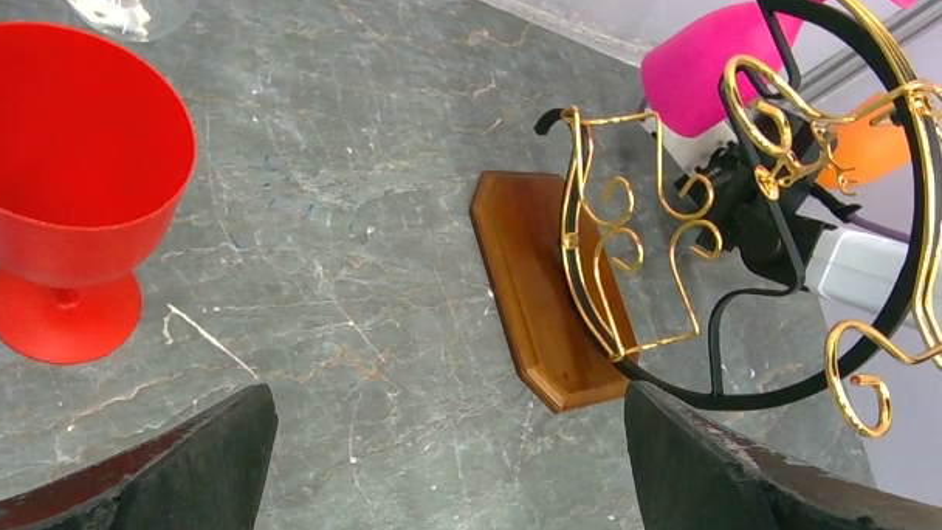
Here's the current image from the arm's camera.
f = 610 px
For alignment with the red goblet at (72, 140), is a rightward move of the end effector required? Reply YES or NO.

NO

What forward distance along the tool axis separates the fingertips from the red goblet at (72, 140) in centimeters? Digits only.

14.8

